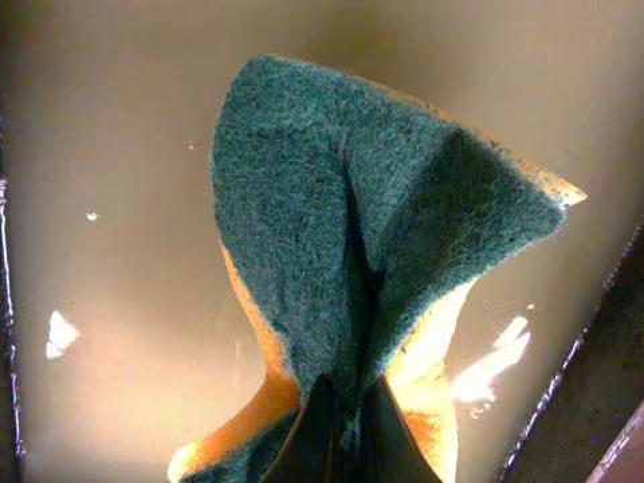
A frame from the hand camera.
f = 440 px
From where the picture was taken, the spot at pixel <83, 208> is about 0.130 meters away.
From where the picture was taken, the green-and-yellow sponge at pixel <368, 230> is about 0.092 meters away.
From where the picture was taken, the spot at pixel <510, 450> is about 0.170 meters away.
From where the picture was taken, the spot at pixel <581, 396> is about 0.146 meters away.
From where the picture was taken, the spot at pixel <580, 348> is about 0.147 meters away.
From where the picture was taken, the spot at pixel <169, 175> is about 0.124 meters away.
